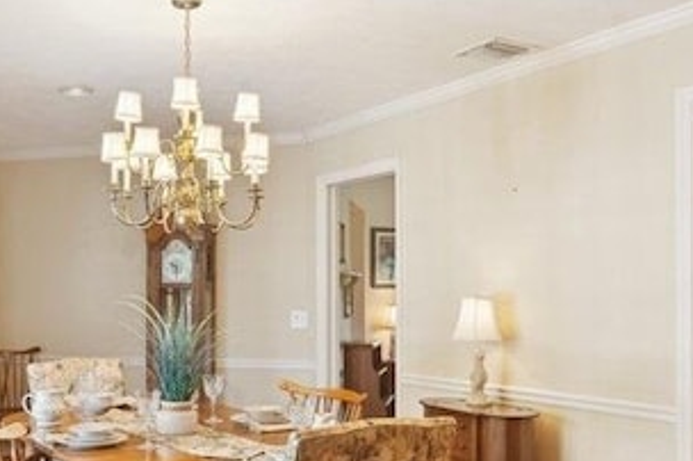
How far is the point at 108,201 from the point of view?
6.19 metres

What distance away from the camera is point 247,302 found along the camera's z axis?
602 centimetres

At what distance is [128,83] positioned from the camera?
444 cm

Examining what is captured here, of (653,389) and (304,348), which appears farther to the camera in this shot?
(304,348)

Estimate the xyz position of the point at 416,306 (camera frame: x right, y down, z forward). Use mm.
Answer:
(413, 478, 5039)

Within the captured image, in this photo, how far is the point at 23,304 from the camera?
612 centimetres

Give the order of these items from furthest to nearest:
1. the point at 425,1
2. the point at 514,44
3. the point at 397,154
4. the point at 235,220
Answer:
the point at 235,220
the point at 397,154
the point at 514,44
the point at 425,1

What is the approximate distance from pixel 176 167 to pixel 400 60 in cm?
151

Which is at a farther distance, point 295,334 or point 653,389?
point 295,334

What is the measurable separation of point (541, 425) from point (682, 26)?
194 cm

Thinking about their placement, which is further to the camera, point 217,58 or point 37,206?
point 37,206

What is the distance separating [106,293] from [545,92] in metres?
3.59

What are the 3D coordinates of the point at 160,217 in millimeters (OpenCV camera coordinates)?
(-890, -60, 3793)

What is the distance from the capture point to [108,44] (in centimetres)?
377

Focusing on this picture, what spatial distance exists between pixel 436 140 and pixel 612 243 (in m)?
1.34

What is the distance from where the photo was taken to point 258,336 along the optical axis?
19.6 feet

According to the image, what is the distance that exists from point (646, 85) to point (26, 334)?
15.3ft

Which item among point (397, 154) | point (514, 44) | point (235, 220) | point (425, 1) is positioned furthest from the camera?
point (235, 220)

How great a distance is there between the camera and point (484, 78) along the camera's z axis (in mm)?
4588

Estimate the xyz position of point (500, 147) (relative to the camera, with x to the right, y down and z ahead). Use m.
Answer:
(0.80, -0.43, 4.53)

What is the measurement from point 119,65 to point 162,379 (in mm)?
1850

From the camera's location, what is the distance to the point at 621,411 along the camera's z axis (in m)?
3.85

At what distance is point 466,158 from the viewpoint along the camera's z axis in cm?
473
